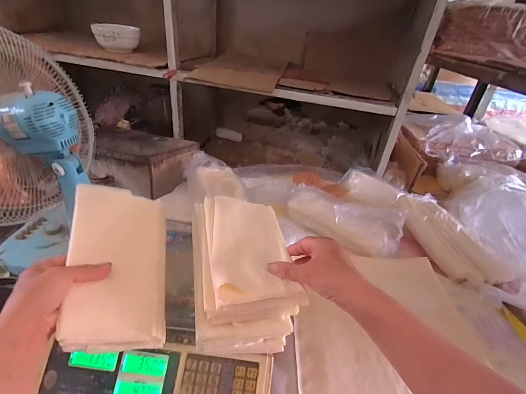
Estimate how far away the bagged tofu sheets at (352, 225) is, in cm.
72.9
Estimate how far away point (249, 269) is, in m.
0.395
